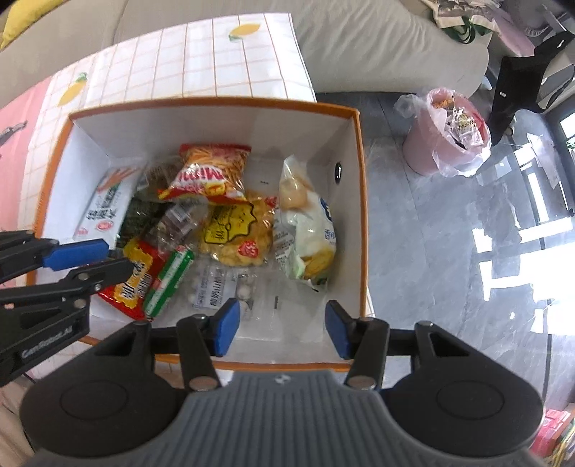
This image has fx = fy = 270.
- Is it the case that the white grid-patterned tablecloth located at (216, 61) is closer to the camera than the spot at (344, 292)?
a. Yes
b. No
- b.
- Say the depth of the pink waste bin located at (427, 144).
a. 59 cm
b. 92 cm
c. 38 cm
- a.
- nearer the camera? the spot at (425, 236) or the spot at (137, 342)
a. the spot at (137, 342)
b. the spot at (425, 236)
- a.
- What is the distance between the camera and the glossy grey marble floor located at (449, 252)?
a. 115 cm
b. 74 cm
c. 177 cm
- b.
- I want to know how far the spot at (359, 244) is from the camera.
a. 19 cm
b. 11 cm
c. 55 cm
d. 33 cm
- a.
